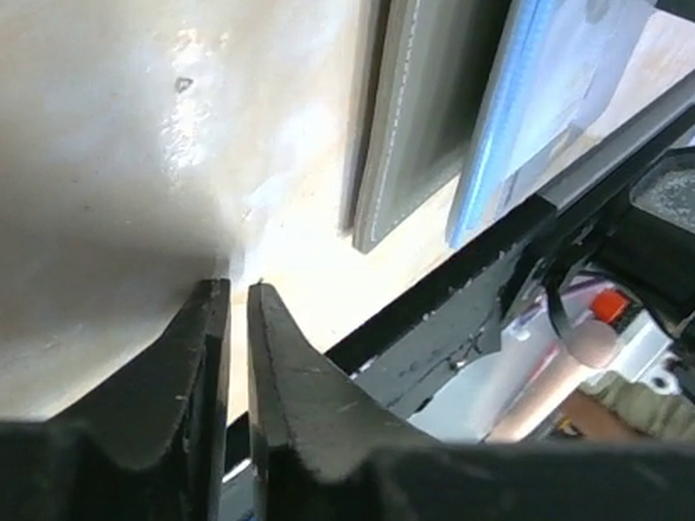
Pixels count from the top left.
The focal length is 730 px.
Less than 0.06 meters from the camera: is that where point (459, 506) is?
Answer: Yes.
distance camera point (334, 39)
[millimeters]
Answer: 123
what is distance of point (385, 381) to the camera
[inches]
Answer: 12.8
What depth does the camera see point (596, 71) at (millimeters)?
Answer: 191
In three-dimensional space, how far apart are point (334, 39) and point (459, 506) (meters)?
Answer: 0.102
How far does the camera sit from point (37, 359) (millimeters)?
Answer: 117
